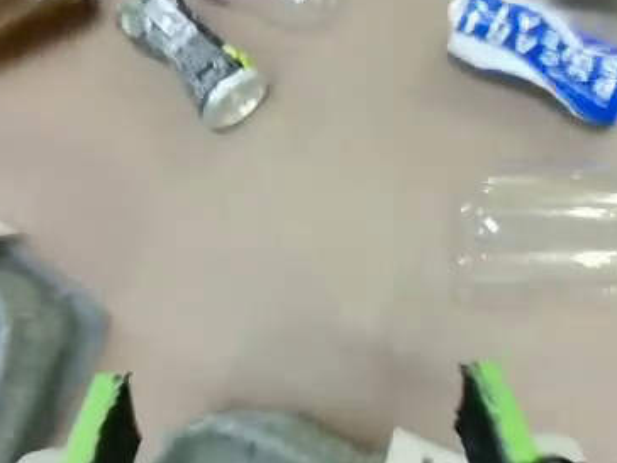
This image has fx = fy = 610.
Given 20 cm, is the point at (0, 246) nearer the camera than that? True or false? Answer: false
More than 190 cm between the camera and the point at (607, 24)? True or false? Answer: false
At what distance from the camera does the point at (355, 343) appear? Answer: 37.3 cm from the camera.
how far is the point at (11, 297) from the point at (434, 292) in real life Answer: Best guess: 24.8 cm.
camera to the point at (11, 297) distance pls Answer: The depth is 29.2 cm.
